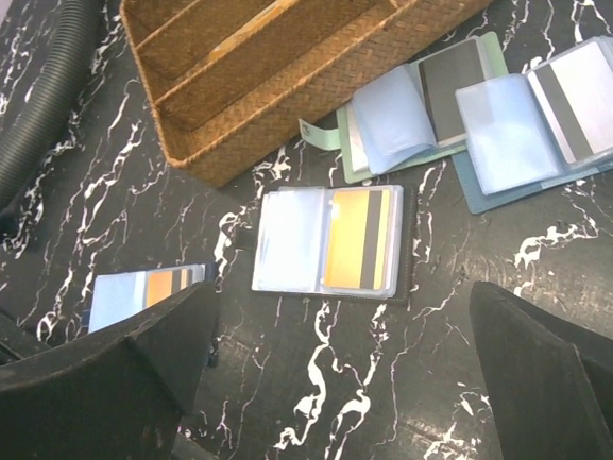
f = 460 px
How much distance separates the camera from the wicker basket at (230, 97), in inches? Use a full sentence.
The camera is separated from the wicker basket at (230, 97) by 19.3 inches.
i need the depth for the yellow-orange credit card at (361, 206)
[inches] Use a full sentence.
From the viewpoint of this photo, the yellow-orange credit card at (361, 206) is 15.9 inches away.
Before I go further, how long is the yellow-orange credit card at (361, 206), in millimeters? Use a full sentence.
The real-world length of the yellow-orange credit card at (361, 206) comes to approximately 87 millimeters.
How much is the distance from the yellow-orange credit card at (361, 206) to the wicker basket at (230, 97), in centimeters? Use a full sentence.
The distance of the yellow-orange credit card at (361, 206) from the wicker basket at (230, 97) is about 20.3 centimeters.
